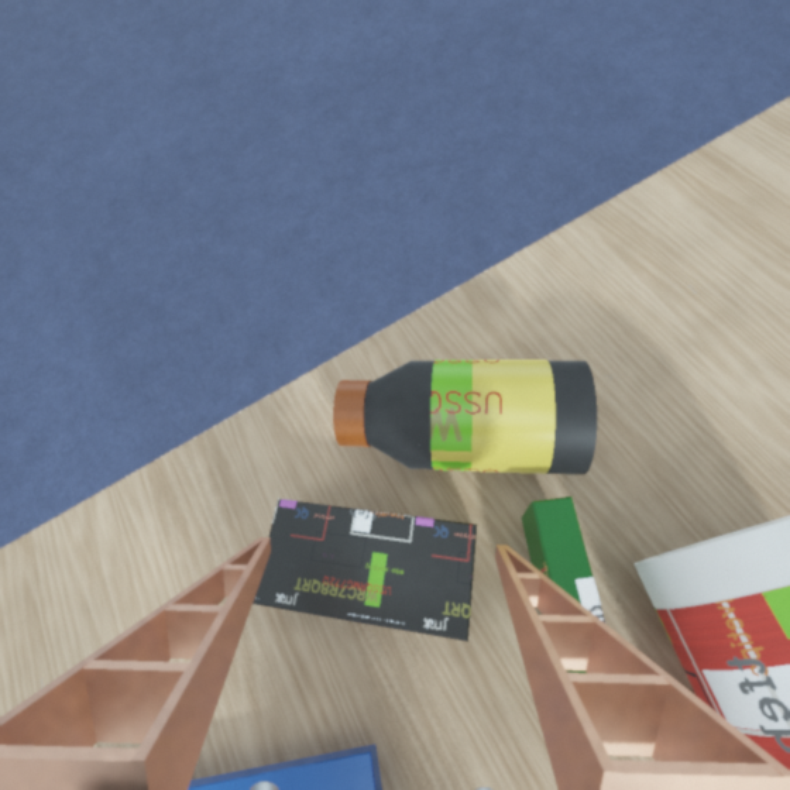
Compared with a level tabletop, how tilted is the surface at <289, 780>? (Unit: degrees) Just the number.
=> 0
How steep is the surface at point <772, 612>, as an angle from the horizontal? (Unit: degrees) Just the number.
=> 32
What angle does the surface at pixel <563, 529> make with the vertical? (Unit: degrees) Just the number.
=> 90
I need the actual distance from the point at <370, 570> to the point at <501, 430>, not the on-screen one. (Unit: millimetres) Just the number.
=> 75
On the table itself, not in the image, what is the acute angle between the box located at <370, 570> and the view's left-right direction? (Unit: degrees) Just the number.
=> 8
